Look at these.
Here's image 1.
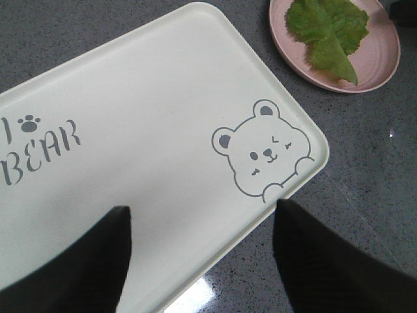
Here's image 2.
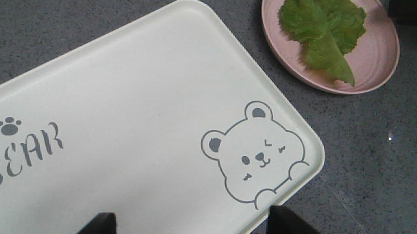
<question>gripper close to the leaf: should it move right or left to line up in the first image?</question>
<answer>right</answer>
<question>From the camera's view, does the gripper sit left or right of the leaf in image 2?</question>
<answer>left</answer>
